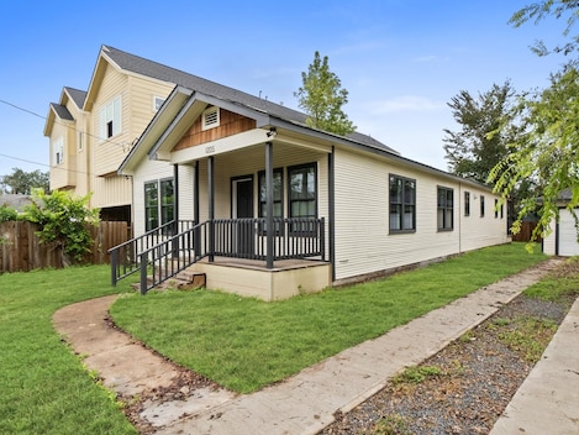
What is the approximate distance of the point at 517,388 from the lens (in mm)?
3083

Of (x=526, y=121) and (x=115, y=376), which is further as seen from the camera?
(x=115, y=376)

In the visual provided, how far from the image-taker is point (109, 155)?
15487 mm

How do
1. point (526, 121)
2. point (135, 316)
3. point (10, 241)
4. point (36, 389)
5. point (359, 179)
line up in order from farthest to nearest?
point (10, 241) > point (359, 179) > point (135, 316) > point (36, 389) > point (526, 121)

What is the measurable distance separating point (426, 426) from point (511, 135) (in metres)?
2.24

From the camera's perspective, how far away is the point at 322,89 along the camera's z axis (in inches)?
534

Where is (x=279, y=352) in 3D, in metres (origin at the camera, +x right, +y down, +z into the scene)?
(-0.10, 1.55, 4.06)

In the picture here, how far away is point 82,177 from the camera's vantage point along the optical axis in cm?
1802

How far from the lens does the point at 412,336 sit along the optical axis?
4.55m

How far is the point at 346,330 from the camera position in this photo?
4.84m

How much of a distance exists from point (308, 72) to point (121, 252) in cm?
983

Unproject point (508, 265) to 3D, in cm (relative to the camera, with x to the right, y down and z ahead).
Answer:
(709, 154, 1113)

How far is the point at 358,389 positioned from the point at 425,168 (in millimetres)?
9699

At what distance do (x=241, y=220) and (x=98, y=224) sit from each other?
8.19 m

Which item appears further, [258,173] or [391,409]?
[258,173]

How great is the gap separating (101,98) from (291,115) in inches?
324

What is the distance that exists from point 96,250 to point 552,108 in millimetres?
14165

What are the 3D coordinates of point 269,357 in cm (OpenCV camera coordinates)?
(-21, 155, 393)

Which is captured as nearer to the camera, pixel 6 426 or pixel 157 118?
pixel 6 426

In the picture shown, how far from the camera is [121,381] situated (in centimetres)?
363

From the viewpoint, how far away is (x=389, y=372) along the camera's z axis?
11.4 ft

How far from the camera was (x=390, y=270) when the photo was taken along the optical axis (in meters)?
9.96

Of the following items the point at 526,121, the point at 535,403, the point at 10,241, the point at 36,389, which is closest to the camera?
the point at 526,121
